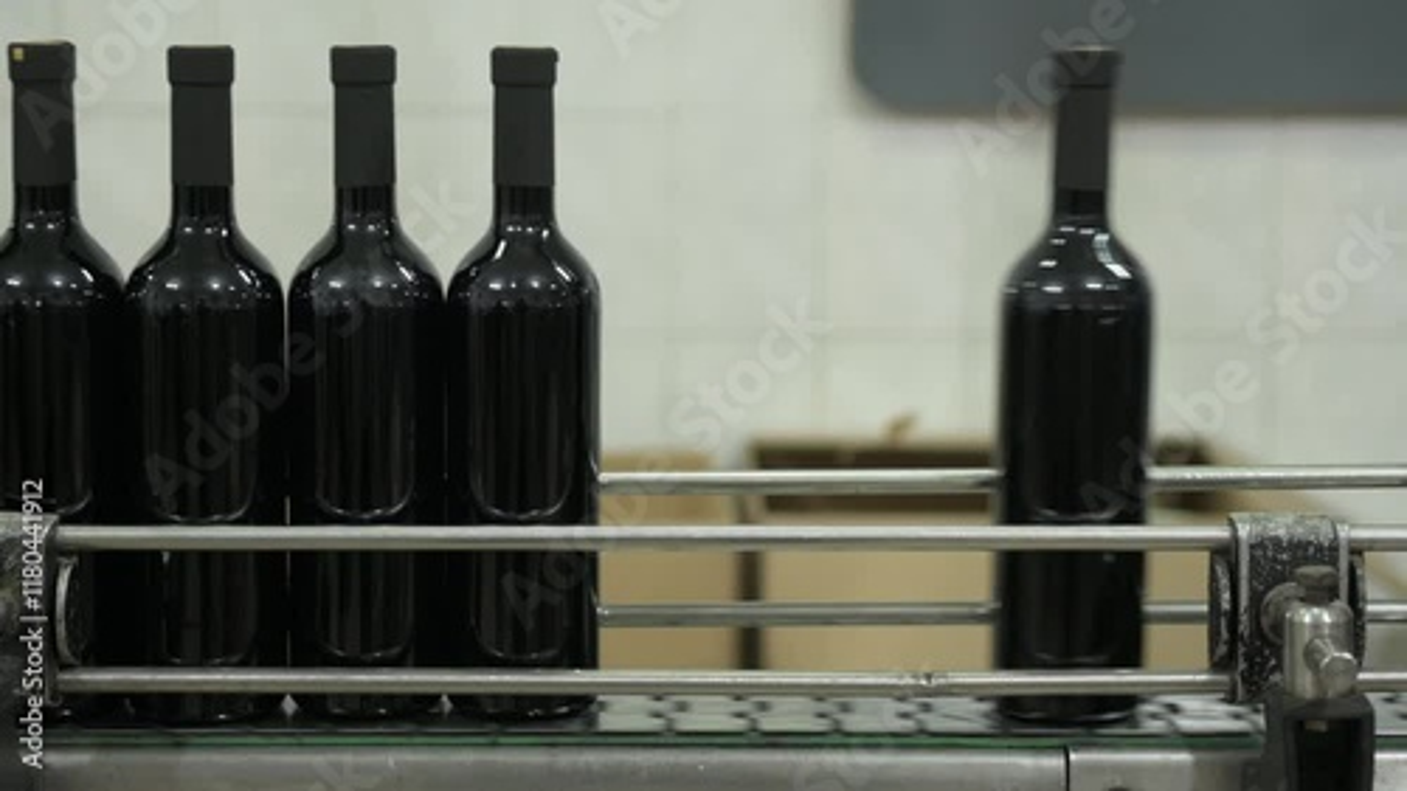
would the metal machine part at column 1315, row 693 be more than 0.1 metres across
Return a boolean. -> False
In this picture, how far from the camera is the metal bracket at column 1262, row 581 (m)? No need to be exact. Digits only. -> 1.5
What's the end-to-end length of the shiny metal bar at column 642, row 536 (m)? No need to be exact. Digits only. -> 0.5
